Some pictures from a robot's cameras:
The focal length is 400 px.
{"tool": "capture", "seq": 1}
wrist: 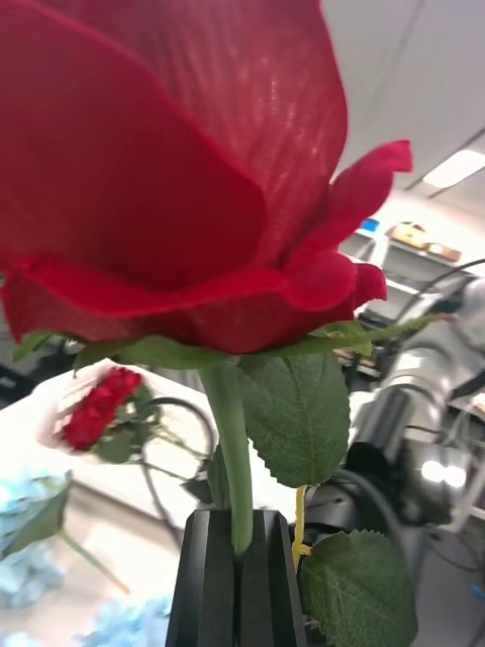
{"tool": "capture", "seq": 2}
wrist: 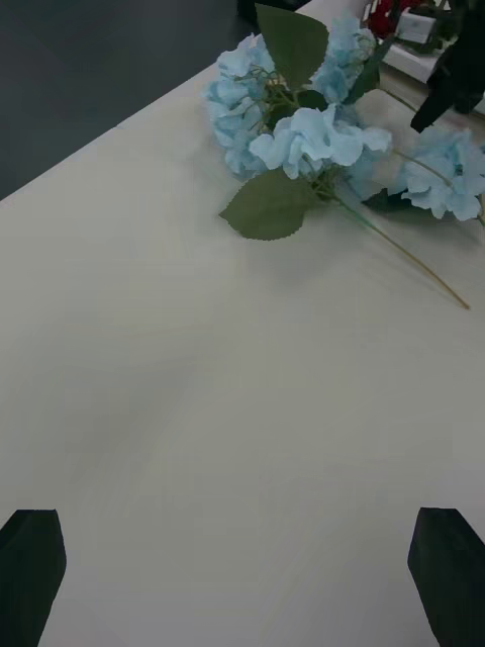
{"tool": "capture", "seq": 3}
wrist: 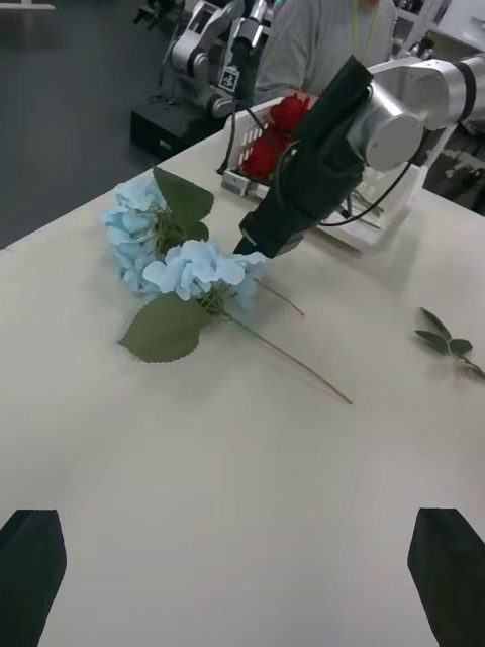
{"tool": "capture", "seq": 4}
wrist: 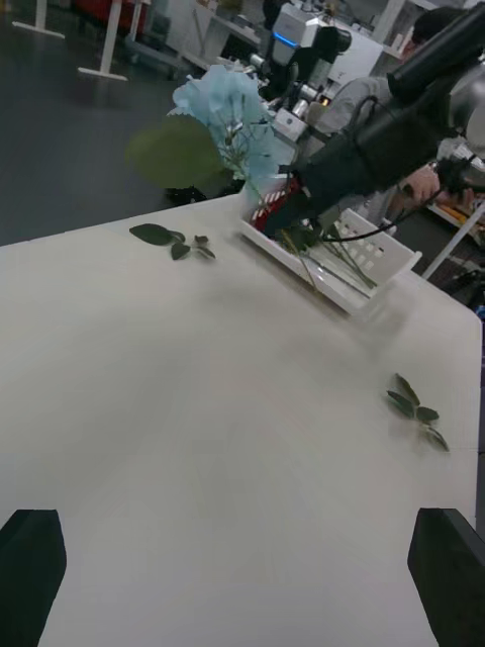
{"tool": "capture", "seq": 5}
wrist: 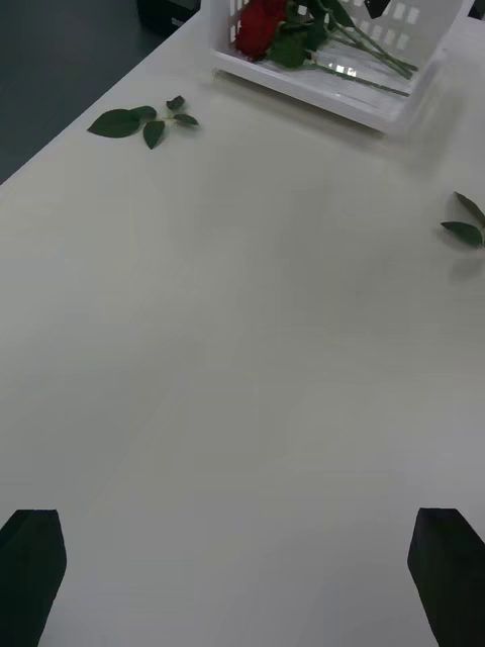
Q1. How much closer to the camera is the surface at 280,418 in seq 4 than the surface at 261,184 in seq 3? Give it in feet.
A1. 0.8 ft

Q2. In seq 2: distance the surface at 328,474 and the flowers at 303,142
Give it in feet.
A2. 1.0 ft

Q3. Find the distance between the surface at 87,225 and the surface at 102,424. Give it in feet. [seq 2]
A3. 0.7 ft

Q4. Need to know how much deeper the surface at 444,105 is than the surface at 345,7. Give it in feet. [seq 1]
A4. 2.1 ft

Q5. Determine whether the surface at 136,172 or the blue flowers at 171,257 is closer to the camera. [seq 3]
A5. the blue flowers at 171,257

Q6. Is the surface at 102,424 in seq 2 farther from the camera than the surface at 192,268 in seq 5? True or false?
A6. false

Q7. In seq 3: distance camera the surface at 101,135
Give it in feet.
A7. 7.7 ft

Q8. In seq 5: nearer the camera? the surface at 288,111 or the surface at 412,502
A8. the surface at 412,502

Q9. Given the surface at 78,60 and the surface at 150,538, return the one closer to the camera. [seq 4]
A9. the surface at 150,538

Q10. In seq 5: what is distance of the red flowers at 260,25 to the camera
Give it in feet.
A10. 2.1 ft

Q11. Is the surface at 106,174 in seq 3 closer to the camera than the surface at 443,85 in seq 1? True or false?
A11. true

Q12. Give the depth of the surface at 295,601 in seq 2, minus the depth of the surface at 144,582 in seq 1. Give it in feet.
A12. -0.6 ft

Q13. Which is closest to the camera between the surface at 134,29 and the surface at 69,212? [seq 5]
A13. the surface at 69,212

